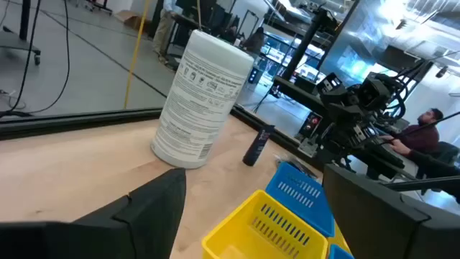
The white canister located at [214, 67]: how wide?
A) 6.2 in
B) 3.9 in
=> B) 3.9 in
